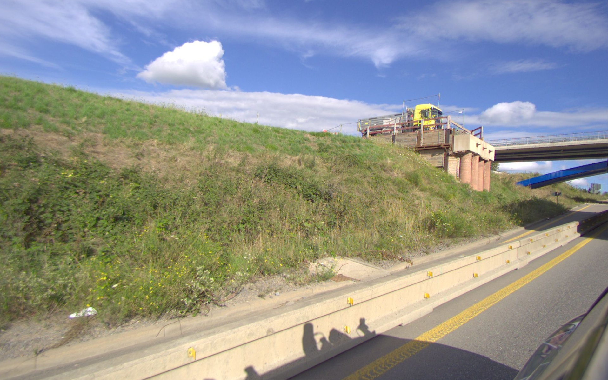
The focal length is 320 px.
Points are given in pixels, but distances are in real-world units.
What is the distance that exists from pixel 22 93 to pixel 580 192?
8230 cm

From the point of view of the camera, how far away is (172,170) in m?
11.5

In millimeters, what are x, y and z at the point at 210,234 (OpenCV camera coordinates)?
(-1652, 759, 5575)

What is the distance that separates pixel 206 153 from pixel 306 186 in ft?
15.1

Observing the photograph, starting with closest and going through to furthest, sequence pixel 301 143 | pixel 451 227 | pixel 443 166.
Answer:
pixel 451 227
pixel 301 143
pixel 443 166

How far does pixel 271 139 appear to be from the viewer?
63.3 feet

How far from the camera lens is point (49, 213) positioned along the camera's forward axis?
614cm

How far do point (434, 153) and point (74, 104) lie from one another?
24513 mm

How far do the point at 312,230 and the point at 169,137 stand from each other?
9887 millimetres

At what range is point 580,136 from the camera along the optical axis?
41.5 metres

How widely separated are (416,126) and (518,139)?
85.3 feet

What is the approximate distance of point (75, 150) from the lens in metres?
8.91

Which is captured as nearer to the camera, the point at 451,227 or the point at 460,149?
the point at 451,227

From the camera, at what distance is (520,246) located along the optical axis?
6384 mm

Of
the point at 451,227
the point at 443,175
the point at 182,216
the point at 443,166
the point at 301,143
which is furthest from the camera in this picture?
the point at 443,166

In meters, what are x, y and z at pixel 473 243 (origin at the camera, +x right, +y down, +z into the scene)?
(4.43, 1.35, 8.29)

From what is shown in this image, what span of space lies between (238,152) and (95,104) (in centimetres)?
672

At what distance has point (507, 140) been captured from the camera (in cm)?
4672

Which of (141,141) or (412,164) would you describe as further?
(412,164)

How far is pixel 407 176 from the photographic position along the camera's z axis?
1894cm

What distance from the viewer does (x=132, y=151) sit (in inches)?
464

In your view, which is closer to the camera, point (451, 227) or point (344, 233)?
point (344, 233)

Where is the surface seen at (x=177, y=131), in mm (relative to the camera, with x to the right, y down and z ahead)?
(-6083, -2680, 15030)
